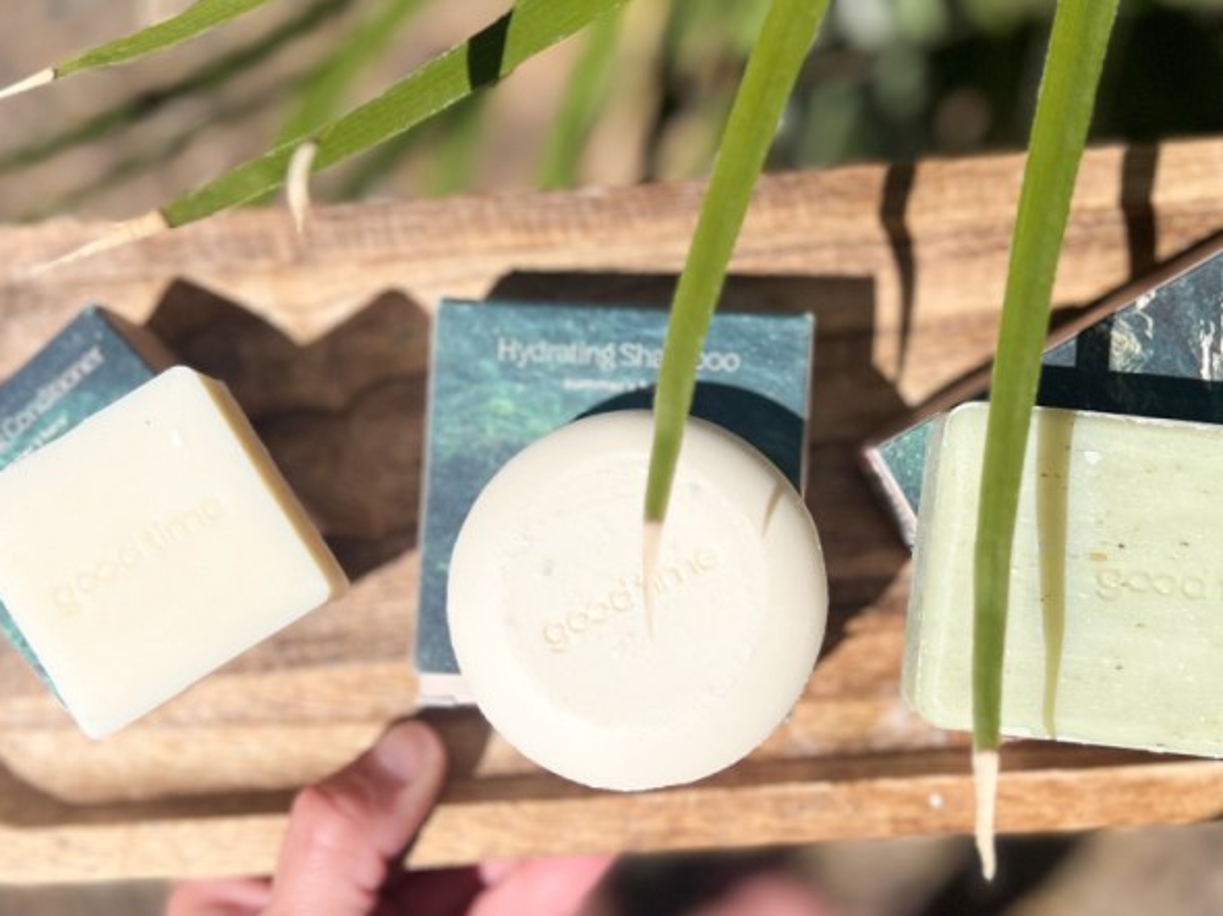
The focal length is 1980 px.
> Estimate how far from the lens the round white shampoo bar at pixel (595, 620) is. Answer in cm.
33.0 cm.
> Find the depth of the cream colored soap bar at pixel (1215, 591). Answer in cm.
33.0 cm.
> How far off is the conditioner bar box at pixel (13, 436) from whoever took this picture (cm)?
36.4 cm.
> From this vantage point, how far off is the spot at pixel (202, 728) (cm)?
38.0 cm.
> What's the spatial distance between the conditioner bar box at pixel (13, 436) and the round white shampoo bar at pixel (595, 620) (cm)?
11.7 cm.
> How far is it from the cream colored soap bar at pixel (1215, 591) over to the spot at pixel (537, 809) (cm)?
12.9 cm.
> If I'm looking through this camera, how far away is the spot at pixel (347, 345) (cm)?
37.8 cm.
